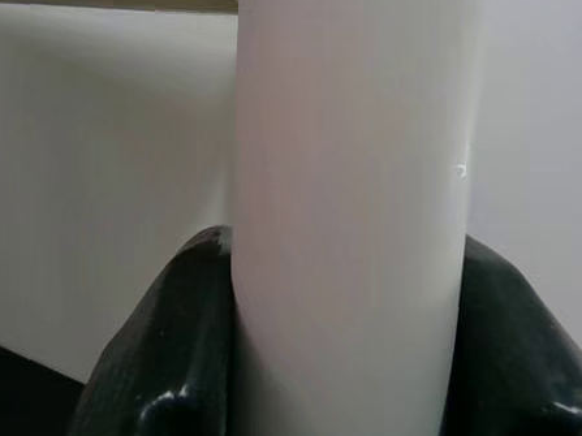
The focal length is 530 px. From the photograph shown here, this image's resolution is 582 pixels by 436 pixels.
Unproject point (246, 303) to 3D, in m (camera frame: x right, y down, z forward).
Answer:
(-0.006, 0.011, 0.068)

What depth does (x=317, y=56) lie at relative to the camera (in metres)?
0.062

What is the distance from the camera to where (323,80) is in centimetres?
6.2

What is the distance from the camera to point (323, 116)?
0.203 ft

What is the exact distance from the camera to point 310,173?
0.063 metres

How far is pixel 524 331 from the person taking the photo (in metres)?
0.062

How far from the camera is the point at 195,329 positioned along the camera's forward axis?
0.205 ft

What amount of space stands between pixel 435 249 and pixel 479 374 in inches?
0.61

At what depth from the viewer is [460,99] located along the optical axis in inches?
2.50

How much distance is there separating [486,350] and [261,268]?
29 millimetres

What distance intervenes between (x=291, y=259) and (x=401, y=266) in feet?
0.043

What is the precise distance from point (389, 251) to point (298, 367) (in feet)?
0.059

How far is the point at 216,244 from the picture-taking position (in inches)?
2.95

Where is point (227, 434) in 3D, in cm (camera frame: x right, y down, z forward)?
(-0.9, 2.9, 7.1)

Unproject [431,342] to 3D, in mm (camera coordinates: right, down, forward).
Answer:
(17, 15, 66)

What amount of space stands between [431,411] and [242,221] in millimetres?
34

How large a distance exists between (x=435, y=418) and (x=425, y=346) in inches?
0.42

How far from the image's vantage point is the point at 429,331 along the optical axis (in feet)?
0.215
